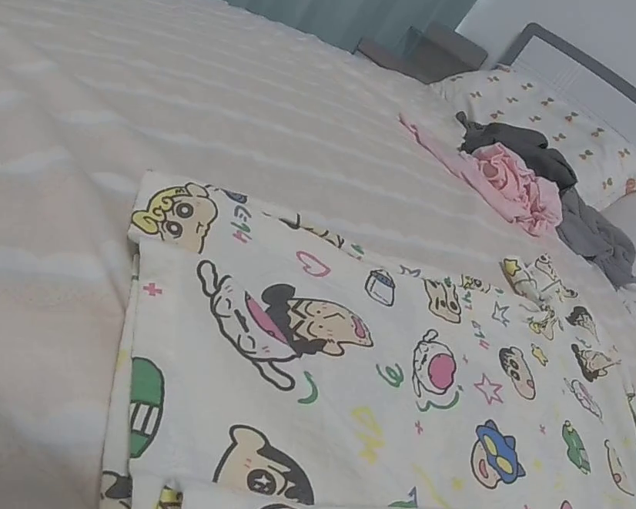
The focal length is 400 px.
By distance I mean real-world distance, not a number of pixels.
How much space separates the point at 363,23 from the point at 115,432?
1757mm

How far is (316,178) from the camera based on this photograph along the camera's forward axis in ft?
1.177

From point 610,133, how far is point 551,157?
20.34 inches

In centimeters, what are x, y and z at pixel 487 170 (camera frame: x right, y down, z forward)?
(28.5, -14.8, 66.5)

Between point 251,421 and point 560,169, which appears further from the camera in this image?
point 560,169

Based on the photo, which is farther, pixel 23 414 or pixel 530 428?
pixel 530 428

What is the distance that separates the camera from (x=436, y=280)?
12.20 inches

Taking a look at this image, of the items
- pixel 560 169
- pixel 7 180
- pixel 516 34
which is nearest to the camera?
pixel 7 180

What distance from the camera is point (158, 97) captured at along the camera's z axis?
1.104ft

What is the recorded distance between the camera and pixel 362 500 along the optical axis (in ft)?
0.443

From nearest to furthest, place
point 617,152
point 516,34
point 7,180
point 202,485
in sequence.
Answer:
point 202,485 → point 7,180 → point 617,152 → point 516,34

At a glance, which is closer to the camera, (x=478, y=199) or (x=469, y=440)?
(x=469, y=440)

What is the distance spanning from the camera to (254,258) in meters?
0.213

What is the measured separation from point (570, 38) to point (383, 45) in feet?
2.447

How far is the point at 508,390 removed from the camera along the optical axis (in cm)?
26.2

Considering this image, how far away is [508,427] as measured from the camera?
23.2 centimetres

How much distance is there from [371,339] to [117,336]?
13.2 centimetres

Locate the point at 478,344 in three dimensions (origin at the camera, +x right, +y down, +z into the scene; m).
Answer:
(0.121, 0.064, 0.284)

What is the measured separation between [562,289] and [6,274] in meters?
0.582

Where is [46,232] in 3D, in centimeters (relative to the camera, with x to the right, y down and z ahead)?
(-12.5, -1.5, 16.4)

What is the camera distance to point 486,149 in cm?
71.2

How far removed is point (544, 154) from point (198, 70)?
0.699 m

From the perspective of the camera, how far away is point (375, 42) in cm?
163.9
